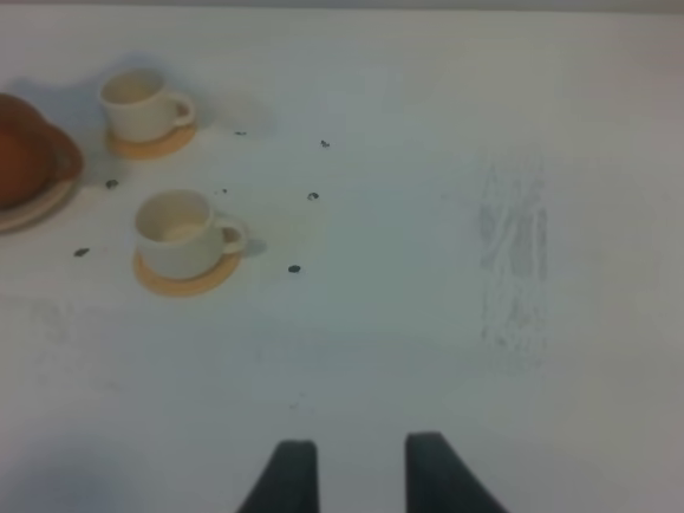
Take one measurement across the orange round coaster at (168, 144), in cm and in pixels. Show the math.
Physical size ≈ 6.7 cm
Opposite edges: (106, 146), (190, 140)
Size in the image = √((190 − 106)² + (146 − 140)²) = 84 px
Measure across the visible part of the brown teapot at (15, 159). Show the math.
Physical size ≈ 7.8 cm
Opposite edges: (15, 97), (15, 205)
Size in the image = 205 − 97 = 108 px
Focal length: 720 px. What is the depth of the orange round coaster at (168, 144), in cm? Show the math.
Distance = focal length × physical size ÷ size in the image = 720 × 6.7 ÷ 84 = 57.4 cm
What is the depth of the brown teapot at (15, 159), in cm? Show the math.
Distance = focal length × physical size ÷ size in the image = 720 × 7.8 ÷ 108 = 52.0 cm
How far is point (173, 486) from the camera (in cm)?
38.4
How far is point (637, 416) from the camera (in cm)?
38.9
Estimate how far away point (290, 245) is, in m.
0.496
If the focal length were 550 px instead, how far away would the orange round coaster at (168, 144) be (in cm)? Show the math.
Distance = focal length × physical size ÷ size in the image = 550 × 6.7 ÷ 84 = 43.9 cm
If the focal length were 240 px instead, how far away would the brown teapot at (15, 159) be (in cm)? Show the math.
Distance = focal length × physical size ÷ size in the image = 240 × 7.8 ÷ 108 = 17.3 cm
